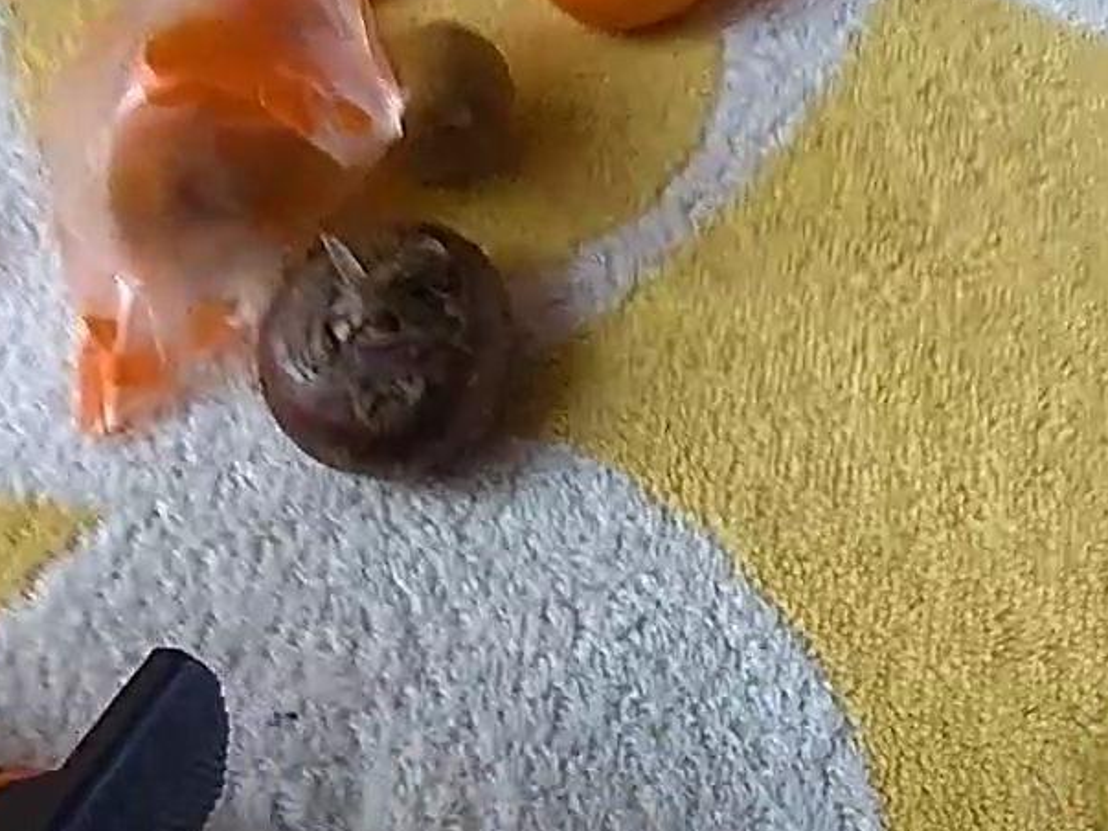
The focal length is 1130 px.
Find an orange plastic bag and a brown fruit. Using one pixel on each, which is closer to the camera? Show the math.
Orange plastic bag: pixel (230, 103), depth ~ 15.7 cm
Brown fruit: pixel (456, 87), depth ~ 18.8 cm
Depths: 15.7 < 18.8
Closer: orange plastic bag
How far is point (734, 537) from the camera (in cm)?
16.2
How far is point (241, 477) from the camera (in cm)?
17.3
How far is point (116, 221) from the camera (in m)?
0.164
